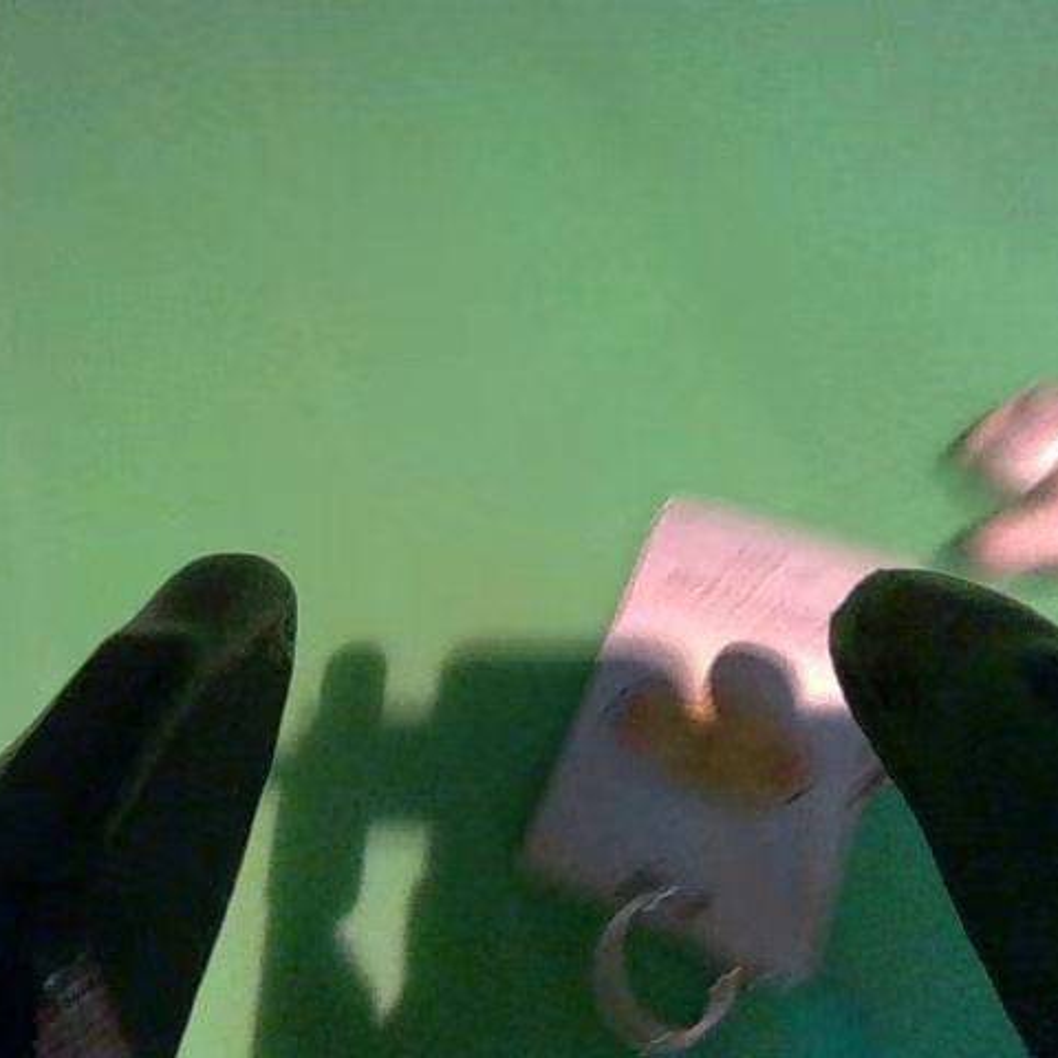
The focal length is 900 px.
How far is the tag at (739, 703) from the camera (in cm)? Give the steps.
True size: about 8.1 cm
Opposite edges: (663, 926), (798, 534)
Size in the image = sqrt((798 - 663)^2 + (926 - 534)^2) = 415 px
Distance from the camera = focal length * true size / size in the image = 900 * 8.1 / 415 = 17.6 cm
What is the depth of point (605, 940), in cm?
15.2
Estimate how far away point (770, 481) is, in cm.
19.2
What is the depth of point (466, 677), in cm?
17.9
